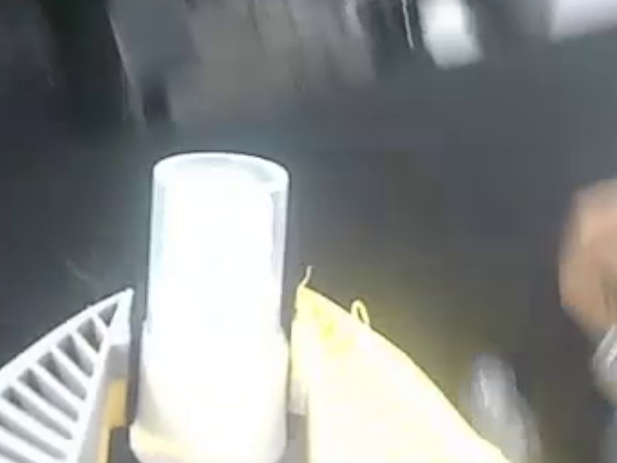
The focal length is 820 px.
(1) Could you work out the distance between the spot at [109, 94] and the spot at [174, 152]?
A. 7 cm
B. 1 cm
C. 4 cm
D. 2 cm
Solution: A. 7 cm
(2) Please tell me the depth of the spot at [174, 152] as seen from the camera.
A. 15 cm
B. 27 cm
C. 48 cm
D. 85 cm
Solution: C. 48 cm
(3) Who's farther from the camera here, the spot at [129, 217] or the spot at [408, 393]?
A. the spot at [408, 393]
B. the spot at [129, 217]
Solution: B. the spot at [129, 217]
(4) Need the closer of the spot at [109, 94] and the spot at [225, 339] to the camera.
A. the spot at [109, 94]
B. the spot at [225, 339]
Solution: B. the spot at [225, 339]
(5) Can you tell how far the spot at [422, 170] is from the camera?
A. 65 cm
B. 46 cm
C. 32 cm
Solution: B. 46 cm
